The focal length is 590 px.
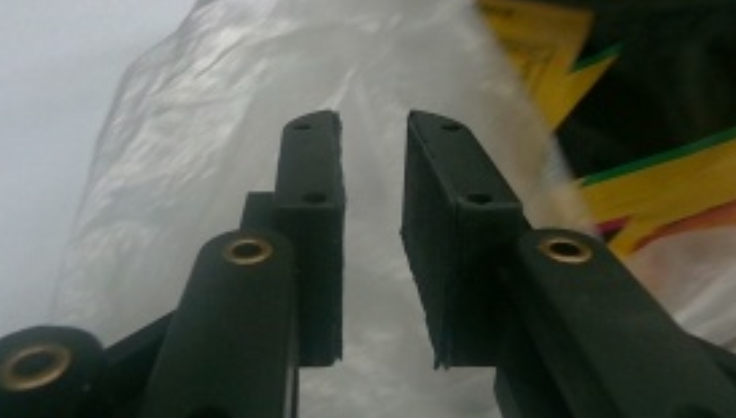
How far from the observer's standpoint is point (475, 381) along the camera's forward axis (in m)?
0.164

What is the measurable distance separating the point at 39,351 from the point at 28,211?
12.6 centimetres

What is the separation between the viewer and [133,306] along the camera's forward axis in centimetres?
16.1

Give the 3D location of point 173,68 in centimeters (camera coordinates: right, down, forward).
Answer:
(-7.3, -5.3, 21.3)

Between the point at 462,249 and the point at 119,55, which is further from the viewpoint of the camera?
the point at 119,55

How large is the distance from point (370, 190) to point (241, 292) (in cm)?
12.6

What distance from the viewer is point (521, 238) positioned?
8.0 centimetres

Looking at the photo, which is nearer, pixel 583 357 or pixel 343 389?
pixel 583 357

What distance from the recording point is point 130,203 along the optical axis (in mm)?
177

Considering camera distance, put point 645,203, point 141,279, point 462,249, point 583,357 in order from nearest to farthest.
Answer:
point 583,357
point 462,249
point 645,203
point 141,279

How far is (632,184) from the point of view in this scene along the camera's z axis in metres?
0.140

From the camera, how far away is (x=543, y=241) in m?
0.078

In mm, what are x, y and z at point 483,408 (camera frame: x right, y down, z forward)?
(30, 53, 160)

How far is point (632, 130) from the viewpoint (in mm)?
135

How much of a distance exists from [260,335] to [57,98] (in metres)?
0.173

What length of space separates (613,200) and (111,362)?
0.121 m

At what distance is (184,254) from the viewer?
173mm

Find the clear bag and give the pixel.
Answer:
(303, 31)
